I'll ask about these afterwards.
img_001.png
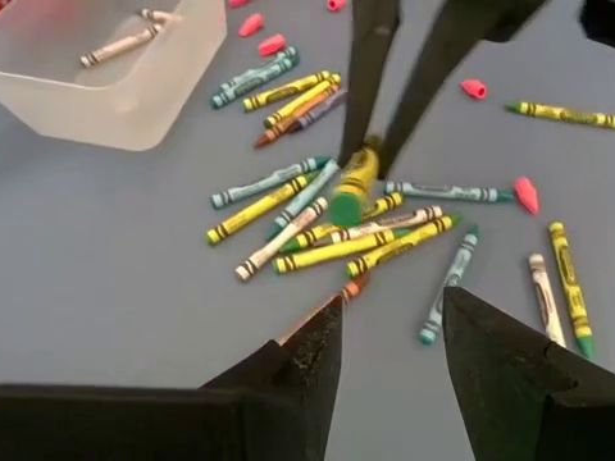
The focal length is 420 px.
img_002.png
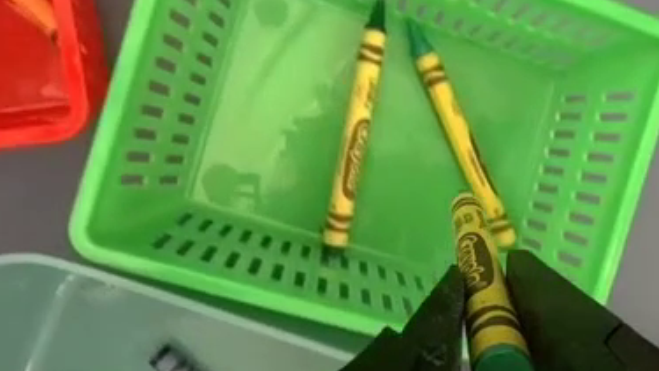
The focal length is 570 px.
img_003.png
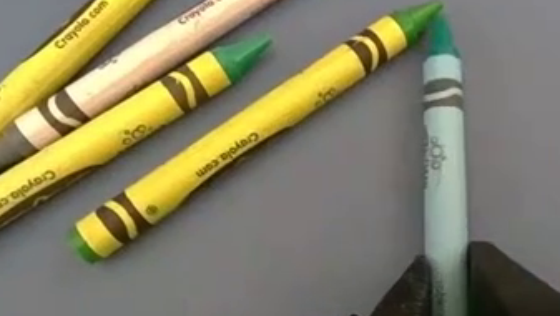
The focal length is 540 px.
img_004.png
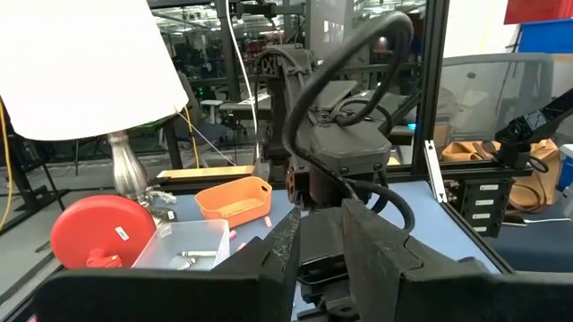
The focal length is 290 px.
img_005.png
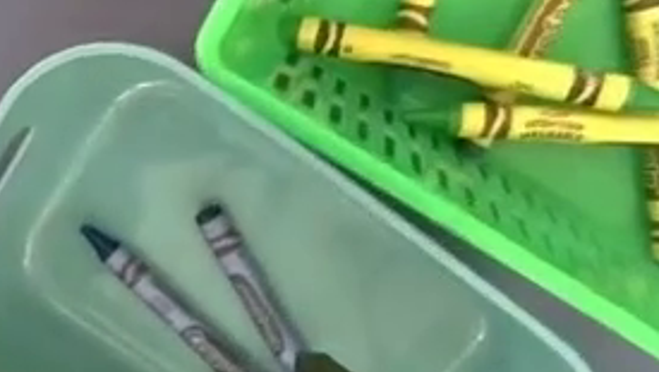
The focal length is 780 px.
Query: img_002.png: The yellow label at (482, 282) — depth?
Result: about 9.0 centimeters
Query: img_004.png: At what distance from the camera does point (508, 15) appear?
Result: about 213.7 centimeters
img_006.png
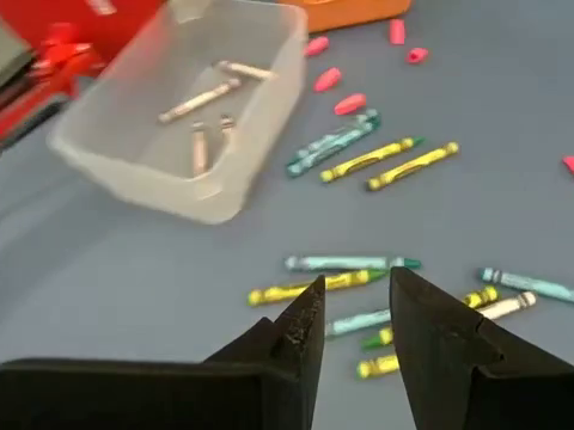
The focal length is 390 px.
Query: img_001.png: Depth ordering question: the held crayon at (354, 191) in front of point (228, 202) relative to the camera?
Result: yes
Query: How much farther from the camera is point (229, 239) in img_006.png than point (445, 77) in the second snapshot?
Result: 8.1 centimeters
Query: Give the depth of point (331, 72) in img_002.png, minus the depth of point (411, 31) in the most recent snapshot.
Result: -17.0 centimeters
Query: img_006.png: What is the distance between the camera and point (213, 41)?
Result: about 37.4 centimeters
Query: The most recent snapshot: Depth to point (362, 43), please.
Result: about 38.2 centimeters
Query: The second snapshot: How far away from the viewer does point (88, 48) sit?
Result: about 17.4 centimeters
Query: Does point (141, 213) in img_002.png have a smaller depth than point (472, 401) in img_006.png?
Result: no
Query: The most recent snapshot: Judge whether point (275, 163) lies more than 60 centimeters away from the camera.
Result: no
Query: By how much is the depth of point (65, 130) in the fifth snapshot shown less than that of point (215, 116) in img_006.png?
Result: 15.0 centimeters
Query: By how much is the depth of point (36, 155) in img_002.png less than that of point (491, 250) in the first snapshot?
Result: 4.7 centimeters
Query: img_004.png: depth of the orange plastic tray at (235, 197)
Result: about 68.7 centimeters
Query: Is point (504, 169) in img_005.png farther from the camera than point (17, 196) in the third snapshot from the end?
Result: no
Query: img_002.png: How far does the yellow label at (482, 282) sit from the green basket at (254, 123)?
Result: about 13.9 centimeters
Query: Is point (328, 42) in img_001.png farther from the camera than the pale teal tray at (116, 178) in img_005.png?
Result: yes
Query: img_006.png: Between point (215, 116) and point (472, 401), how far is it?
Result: about 33.0 centimeters
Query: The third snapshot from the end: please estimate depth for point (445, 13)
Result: about 61.2 centimeters
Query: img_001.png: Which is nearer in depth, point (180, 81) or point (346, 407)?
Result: point (346, 407)
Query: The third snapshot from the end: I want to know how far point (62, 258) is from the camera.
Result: about 45.3 centimeters
